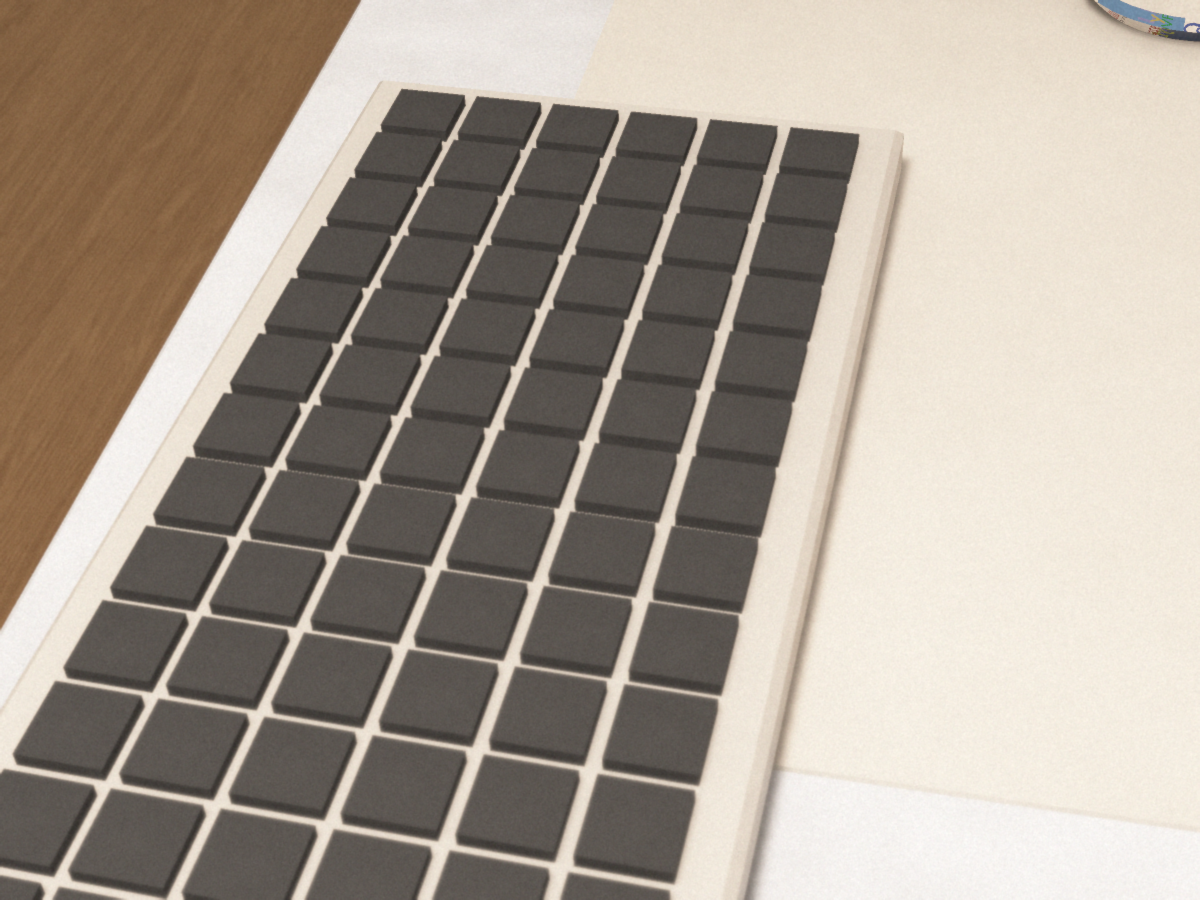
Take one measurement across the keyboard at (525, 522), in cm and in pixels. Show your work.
Real size: about 13.0 cm
Endpoints: (136, 484), (818, 551)
Size in the image = sqrt((818 - 136)^2 + (551 - 484)^2) = 685 px
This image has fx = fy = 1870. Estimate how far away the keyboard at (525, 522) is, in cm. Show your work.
Distance from the camera = focal length * real size / size in the image = 1870 * 13.0 / 685 = 35.5 cm
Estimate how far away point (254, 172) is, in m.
1.75
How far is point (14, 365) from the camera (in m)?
1.56
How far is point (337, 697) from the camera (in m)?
0.31
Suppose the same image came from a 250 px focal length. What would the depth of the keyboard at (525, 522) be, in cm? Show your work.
Distance from the camera = focal length * real size / size in the image = 250 * 13.0 / 685 = 4.7 cm
